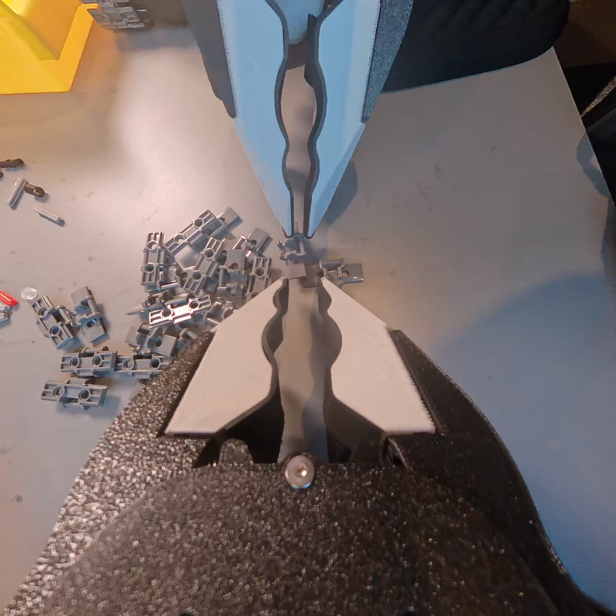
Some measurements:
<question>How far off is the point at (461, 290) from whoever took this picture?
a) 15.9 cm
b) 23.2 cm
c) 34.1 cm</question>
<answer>a</answer>
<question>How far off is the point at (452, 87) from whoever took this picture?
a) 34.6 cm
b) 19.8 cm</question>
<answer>b</answer>
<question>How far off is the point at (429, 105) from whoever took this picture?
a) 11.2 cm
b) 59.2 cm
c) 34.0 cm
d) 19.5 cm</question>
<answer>d</answer>
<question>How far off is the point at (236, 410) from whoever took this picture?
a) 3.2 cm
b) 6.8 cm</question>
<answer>b</answer>
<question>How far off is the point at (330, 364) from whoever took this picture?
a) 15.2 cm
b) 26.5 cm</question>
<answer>a</answer>
